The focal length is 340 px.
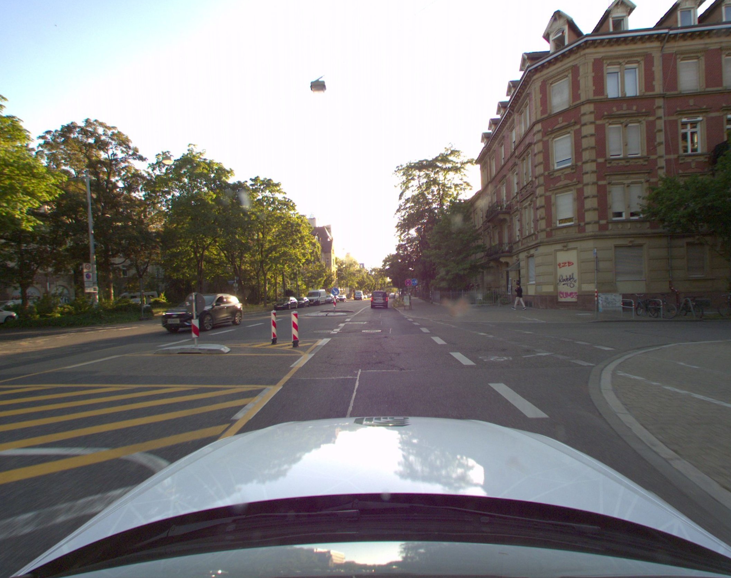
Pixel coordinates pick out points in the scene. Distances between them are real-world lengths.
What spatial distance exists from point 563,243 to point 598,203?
2.79 m

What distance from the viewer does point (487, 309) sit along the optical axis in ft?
77.6

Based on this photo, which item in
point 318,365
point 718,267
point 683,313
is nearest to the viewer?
point 318,365

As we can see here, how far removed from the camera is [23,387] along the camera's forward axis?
19.5 ft

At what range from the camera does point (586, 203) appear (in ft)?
63.5

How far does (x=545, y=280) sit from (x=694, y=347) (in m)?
14.3

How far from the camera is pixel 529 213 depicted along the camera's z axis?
23.4 metres

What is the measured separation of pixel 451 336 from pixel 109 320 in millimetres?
23928

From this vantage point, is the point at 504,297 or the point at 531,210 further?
the point at 504,297

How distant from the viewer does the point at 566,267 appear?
20404mm

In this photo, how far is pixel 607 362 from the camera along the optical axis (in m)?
6.63

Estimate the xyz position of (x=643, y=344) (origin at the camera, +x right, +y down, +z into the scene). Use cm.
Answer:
(717, 142, 838)

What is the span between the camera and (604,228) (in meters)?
19.0

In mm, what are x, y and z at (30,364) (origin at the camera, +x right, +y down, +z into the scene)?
(-8559, 1916, 8890)

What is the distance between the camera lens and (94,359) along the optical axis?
28.8 feet

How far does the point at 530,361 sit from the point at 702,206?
541 inches

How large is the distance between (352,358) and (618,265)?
19025 mm

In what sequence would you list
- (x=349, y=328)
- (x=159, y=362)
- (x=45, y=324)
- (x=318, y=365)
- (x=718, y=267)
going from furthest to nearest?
(x=45, y=324)
(x=718, y=267)
(x=349, y=328)
(x=159, y=362)
(x=318, y=365)

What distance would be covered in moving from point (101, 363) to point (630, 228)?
24.5 meters

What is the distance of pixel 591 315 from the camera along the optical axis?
16.7 m

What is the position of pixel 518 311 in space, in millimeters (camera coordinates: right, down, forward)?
(9559, 1389, 20624)

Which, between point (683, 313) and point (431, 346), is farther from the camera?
point (683, 313)

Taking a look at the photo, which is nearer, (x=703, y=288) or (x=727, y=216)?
(x=727, y=216)
